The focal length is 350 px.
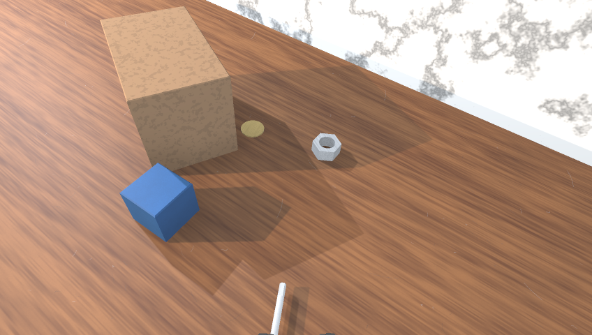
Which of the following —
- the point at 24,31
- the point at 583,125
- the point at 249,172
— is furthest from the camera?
the point at 583,125

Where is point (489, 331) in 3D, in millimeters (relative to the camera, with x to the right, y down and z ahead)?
(143, 121, 260)

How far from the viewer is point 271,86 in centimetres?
43.6

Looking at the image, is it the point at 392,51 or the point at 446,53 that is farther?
the point at 392,51

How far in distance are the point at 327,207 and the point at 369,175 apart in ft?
0.196

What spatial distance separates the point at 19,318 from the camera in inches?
9.77

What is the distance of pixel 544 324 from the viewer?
266 mm

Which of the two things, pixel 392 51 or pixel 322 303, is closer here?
pixel 322 303

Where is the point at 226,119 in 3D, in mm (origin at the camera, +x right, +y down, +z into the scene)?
(-64, -44, 327)

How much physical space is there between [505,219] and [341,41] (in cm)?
59.7

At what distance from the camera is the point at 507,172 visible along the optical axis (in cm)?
36.5

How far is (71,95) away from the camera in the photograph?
1.328 ft

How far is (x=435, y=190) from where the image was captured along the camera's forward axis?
34.4 centimetres

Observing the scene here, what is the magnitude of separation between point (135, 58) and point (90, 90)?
15.0 centimetres

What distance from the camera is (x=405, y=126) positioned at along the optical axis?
0.402 metres

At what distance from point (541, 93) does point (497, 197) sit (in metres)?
0.406

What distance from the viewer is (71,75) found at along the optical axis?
42.9 cm
